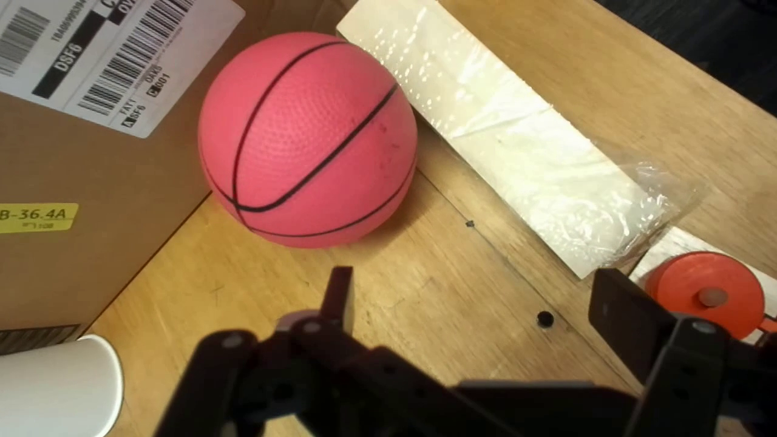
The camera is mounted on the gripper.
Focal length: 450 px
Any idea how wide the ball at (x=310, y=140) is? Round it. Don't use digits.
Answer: eleven centimetres
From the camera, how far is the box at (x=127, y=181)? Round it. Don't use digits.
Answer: thirty centimetres
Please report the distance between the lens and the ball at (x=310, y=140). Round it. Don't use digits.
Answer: nineteen centimetres
